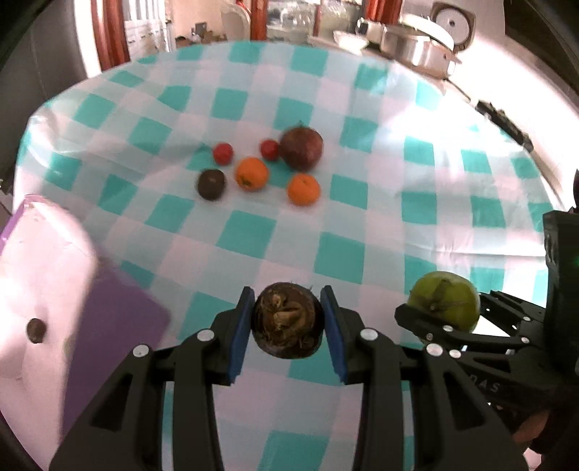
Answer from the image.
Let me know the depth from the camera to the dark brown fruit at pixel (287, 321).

roughly 98 mm

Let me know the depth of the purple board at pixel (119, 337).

roughly 171 mm

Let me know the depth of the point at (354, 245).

roughly 260 mm

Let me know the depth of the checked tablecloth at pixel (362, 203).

roughly 297 mm

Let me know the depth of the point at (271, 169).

roughly 318 mm

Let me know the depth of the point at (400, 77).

roughly 273 mm

